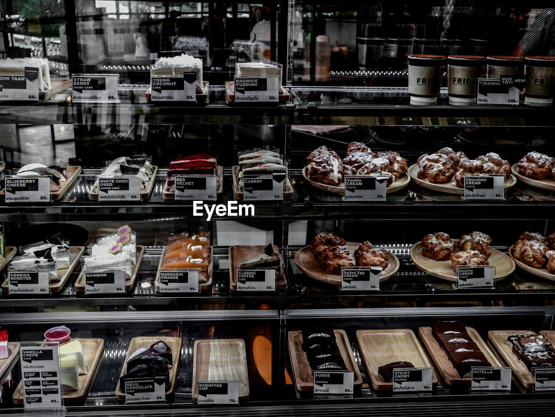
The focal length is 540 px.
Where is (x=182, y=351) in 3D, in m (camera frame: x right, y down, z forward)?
(-0.54, 0.82, 3.07)

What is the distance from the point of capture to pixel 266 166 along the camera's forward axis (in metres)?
2.61

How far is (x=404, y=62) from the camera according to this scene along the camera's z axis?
3.14 metres

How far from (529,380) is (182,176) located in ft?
6.78

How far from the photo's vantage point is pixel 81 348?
2.76 m

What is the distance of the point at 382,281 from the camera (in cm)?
280

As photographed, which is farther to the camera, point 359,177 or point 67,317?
point 67,317

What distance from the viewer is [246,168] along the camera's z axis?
8.41ft

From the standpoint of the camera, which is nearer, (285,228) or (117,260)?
(117,260)

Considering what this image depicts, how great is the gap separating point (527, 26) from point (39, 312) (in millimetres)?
3121

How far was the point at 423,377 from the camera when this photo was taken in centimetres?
274

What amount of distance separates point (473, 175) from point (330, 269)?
0.84m

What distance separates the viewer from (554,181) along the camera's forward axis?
112 inches

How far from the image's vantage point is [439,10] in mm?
3076

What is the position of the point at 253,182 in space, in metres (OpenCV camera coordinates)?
(-0.11, -0.12, 2.49)

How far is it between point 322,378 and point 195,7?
6.80 feet

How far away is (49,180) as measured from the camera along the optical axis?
246 cm

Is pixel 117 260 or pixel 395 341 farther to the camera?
pixel 395 341

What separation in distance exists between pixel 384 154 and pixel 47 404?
6.85ft

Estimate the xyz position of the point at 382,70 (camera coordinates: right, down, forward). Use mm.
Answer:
(610, -796, 3120)

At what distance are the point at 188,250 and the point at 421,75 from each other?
1.47 metres
